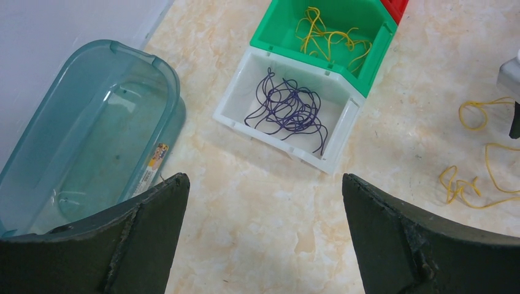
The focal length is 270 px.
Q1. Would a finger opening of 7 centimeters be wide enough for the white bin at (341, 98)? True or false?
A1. False.

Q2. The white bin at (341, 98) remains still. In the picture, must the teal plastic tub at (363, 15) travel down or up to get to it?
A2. down

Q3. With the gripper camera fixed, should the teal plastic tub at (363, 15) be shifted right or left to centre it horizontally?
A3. left

